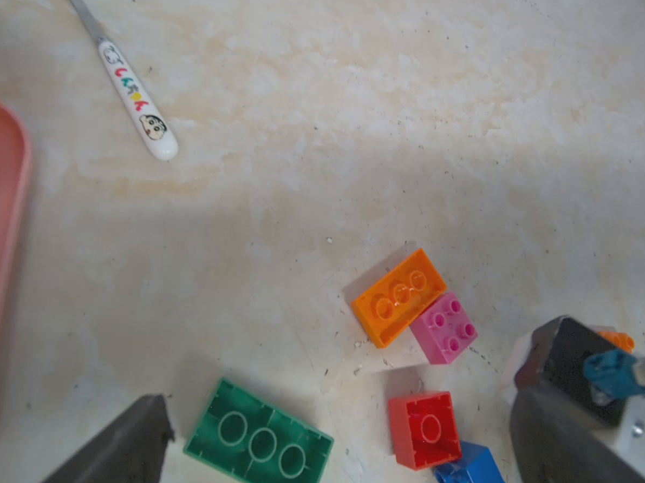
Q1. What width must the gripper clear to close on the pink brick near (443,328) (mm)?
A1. 37 millimetres

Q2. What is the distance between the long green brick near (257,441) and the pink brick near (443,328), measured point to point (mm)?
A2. 124 millimetres

